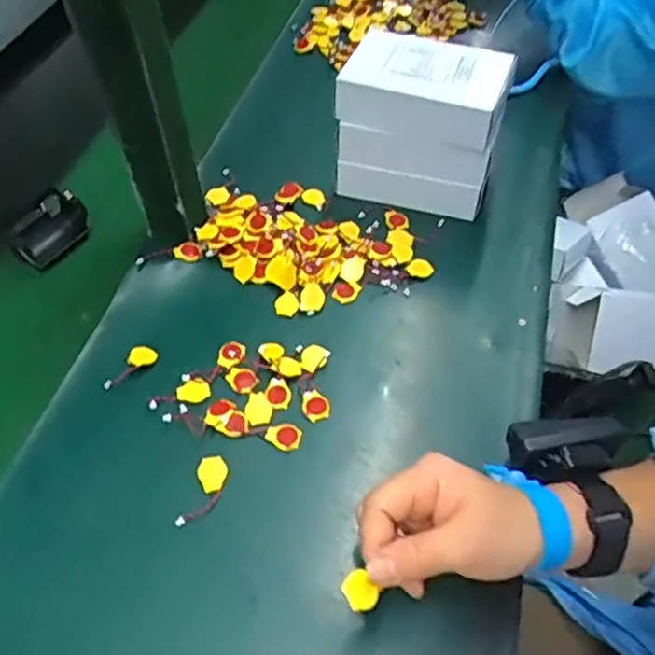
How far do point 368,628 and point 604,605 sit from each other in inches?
9.60

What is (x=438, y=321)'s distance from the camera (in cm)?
55.0

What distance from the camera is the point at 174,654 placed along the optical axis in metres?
0.396

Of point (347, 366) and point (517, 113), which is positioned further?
point (517, 113)

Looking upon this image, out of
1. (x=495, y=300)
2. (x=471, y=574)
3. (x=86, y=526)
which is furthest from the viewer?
(x=495, y=300)

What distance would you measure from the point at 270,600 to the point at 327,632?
1.59 inches

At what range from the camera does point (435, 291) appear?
1.875ft

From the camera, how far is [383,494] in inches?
14.93

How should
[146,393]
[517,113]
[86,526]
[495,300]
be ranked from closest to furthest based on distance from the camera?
[86,526] < [146,393] < [495,300] < [517,113]

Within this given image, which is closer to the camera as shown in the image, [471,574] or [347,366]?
[471,574]

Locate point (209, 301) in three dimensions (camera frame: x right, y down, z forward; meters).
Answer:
(-0.102, -0.022, 0.565)

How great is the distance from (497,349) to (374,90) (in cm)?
24.0

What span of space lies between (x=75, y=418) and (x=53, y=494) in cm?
6.1

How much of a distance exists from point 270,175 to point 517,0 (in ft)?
1.524

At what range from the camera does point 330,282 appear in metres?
0.569

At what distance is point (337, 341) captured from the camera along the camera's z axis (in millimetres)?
533

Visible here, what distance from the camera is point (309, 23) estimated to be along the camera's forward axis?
2.909ft

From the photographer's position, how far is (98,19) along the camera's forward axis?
1.465 ft

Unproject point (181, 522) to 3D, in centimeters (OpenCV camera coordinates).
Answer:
(-9.8, 13.0, 43.8)

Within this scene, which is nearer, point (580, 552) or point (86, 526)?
point (580, 552)

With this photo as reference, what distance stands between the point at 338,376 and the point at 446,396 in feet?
0.278

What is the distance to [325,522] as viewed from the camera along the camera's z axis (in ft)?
1.470

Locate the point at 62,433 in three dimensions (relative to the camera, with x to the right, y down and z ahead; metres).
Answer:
(-0.196, 0.078, 0.484)
